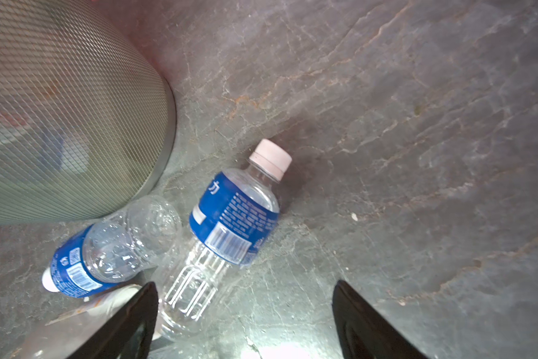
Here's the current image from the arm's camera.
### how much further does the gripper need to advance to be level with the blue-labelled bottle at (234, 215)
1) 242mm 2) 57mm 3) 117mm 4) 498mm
2

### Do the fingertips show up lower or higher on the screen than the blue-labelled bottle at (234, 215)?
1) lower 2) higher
1

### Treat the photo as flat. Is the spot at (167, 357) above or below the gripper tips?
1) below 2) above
1

